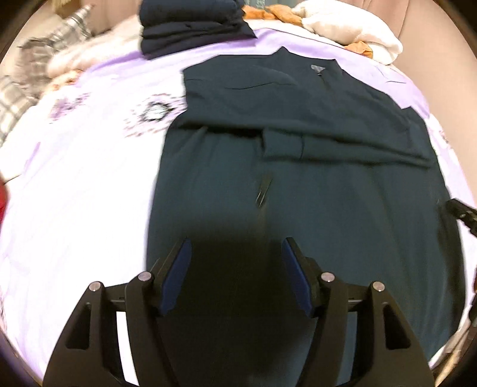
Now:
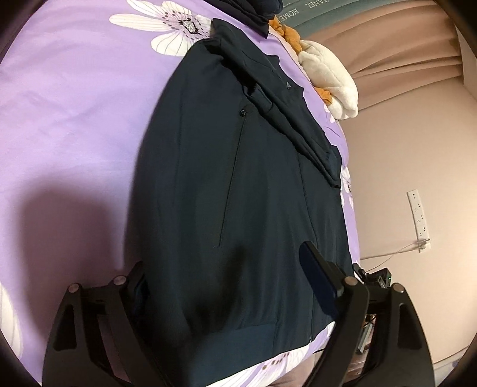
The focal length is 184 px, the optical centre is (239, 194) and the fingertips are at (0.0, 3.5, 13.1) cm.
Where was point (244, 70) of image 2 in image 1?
[237, 127]
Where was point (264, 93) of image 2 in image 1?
[282, 134]
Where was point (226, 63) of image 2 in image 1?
[215, 130]
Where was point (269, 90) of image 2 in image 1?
[287, 122]
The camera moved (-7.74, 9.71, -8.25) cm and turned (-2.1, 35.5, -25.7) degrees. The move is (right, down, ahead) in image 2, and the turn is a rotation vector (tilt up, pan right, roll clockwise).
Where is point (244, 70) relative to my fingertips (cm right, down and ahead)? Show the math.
In image 1: (237, 127)
Lens distortion: large, but it has little effect on this depth
Corrected for the turn = (237, 127) rotated by (2.1, -35.5, 25.7) degrees = (150, 86)
Parallax in x = 150 - 244 = -94 px
Pixels from centre = 150 - 239 = -89 px
Depth = (focal length * move right - pixels from centre * move ahead) / parallax = (184 * (-7.74) - (-89) * (-8.25)) / (-94) = (-1424.16 - 734.25) / (-94) = -2158.41 / (-94) = 23.0 cm
Right of the camera ≈ 0.8 cm
Down from the camera ≈ -18.7 cm
From the fingertips = (right, down, depth) - fingertips = (0.8, -18.7, 23.0) - (0.0, 3.5, 13.1) = (0.8, -22.2, 9.9) cm
If I closed now, would that point be between the fingertips? no
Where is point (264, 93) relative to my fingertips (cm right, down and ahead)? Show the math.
In image 1: (282, 134)
Lens distortion: large, but it has little effect on this depth
Corrected for the turn = (282, 134) rotated by (2.1, -35.5, 25.7) degrees = (192, 125)
Parallax in x = 192 - 264 = -72 px
Pixels from centre = 192 - 239 = -47 px
Depth = (focal length * move right - pixels from centre * move ahead) / parallax = (184 * (-7.74) - (-47) * (-8.25)) / (-72) = (-1424.16 - 387.75) / (-72) = -1811.91 / (-72) = 25.2 cm
Right of the camera ≈ 3.9 cm
Down from the camera ≈ -15.7 cm
From the fingertips = (right, down, depth) - fingertips = (3.9, -15.7, 25.2) - (0.0, 3.5, 13.1) = (3.9, -19.2, 12.1) cm
If I closed now, would that point be between the fingertips? no
